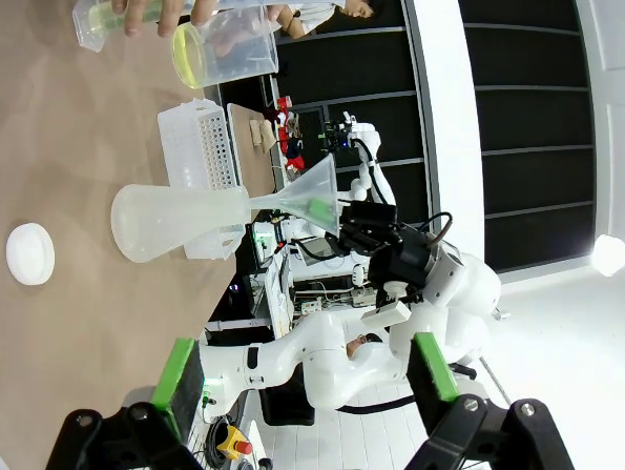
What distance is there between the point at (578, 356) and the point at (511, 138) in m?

2.77 metres or so.

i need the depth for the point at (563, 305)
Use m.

Estimated at 4.04 metres.

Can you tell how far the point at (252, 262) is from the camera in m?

About 1.97 metres from the camera.

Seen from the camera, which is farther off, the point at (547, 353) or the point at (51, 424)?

The point at (547, 353) is further away.

